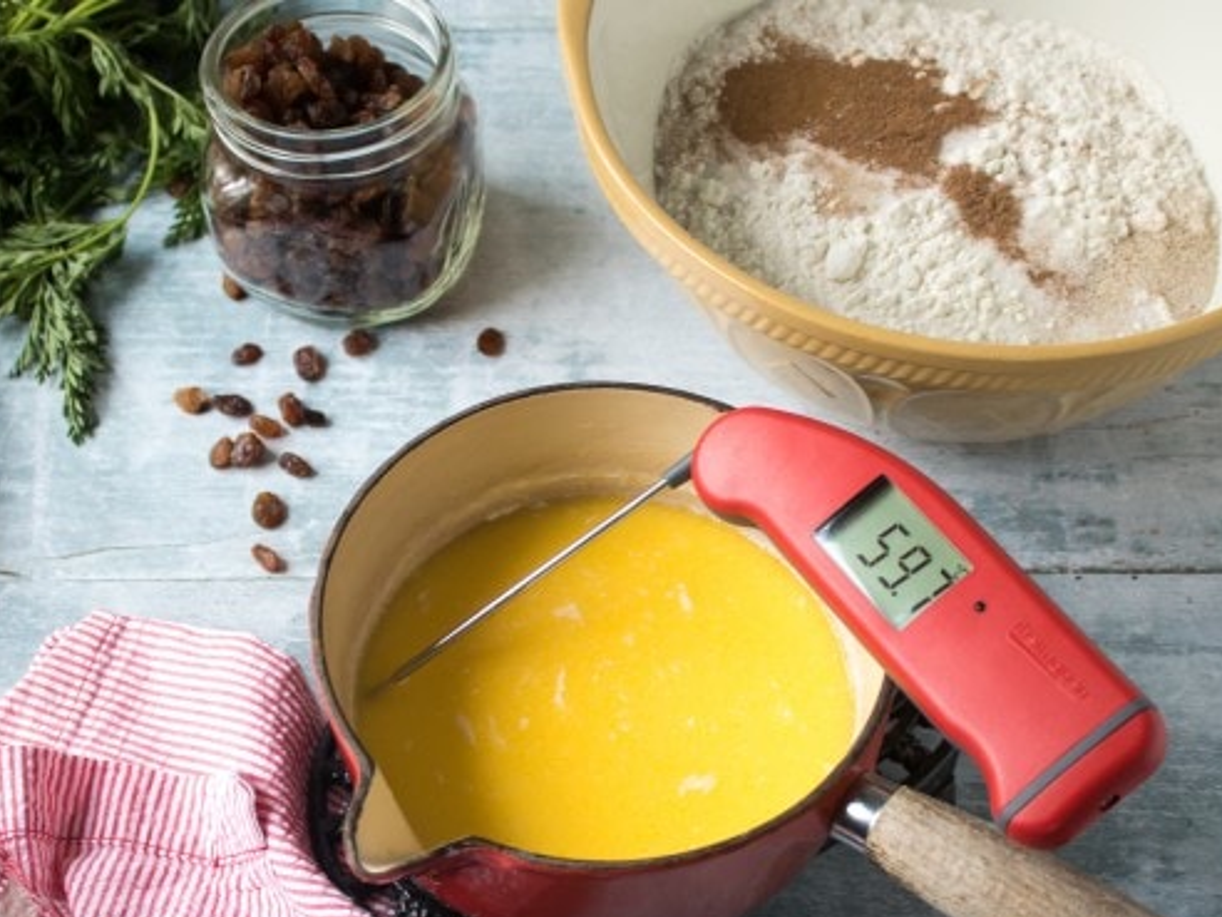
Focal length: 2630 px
Any idea how wide the melted butter located at <604, 687> is? I need it in inches.
5.7
Between the cinnamon powder located at <870, 125> and the melted butter located at <604, 687>, how far is it? I need it in inches.
8.5
How long is the cinnamon powder located at <870, 125>, measured along its longest visible side? I need it in inches.
4.1
